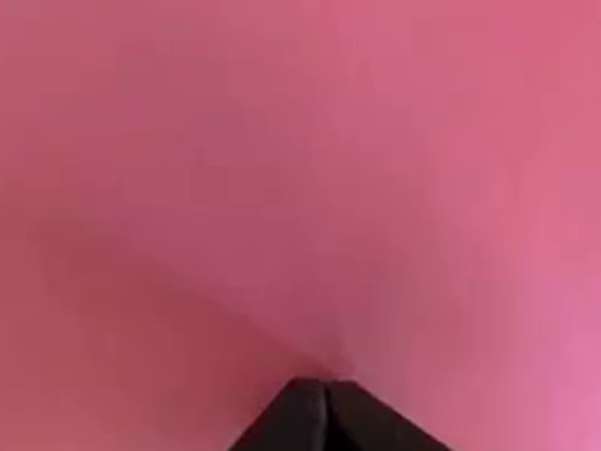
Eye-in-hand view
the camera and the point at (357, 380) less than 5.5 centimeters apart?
no
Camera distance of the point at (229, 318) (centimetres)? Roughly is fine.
10
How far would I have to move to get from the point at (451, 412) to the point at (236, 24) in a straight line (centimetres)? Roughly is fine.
6
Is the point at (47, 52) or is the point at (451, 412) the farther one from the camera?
point at (451, 412)
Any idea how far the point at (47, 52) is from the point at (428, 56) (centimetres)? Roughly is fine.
5
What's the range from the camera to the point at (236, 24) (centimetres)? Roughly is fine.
9
